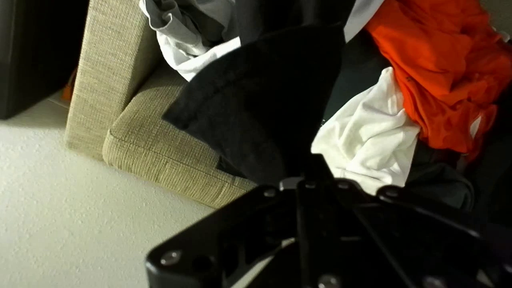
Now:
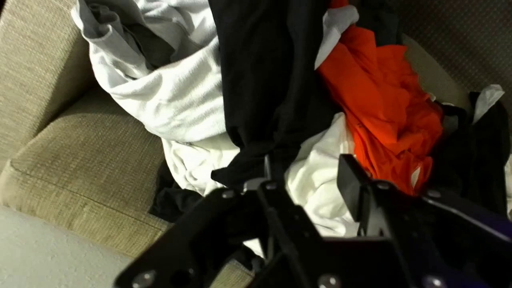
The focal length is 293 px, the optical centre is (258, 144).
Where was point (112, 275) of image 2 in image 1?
[192, 219]
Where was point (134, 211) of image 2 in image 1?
[204, 167]
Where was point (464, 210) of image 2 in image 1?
on the gripper
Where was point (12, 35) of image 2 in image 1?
[97, 28]
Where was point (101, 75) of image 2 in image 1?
[167, 54]
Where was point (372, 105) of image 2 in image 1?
[422, 56]
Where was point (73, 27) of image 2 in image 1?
[142, 15]
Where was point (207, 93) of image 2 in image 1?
hidden
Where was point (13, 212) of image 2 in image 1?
[115, 169]
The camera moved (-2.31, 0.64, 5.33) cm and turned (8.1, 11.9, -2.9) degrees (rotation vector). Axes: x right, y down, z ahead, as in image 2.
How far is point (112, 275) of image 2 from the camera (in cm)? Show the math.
Match in image 1: (192, 219)
Lens distortion: small
Without the rotation = (192, 219) rotated by (-8.1, -11.9, 2.9) degrees = (113, 267)
Parallax in y = 267 − 275 = -8 px, too small to triangulate
Depth by eye ≈ 64.0 cm
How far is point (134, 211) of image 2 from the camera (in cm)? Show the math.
Match in image 1: (204, 167)
Lens distortion: small
Without the rotation = (204, 167) rotated by (-8.1, -11.9, 2.9) degrees = (133, 208)
Parallax in y = 208 − 211 = -3 px, too small to triangulate
Depth by eye ≈ 53.3 cm
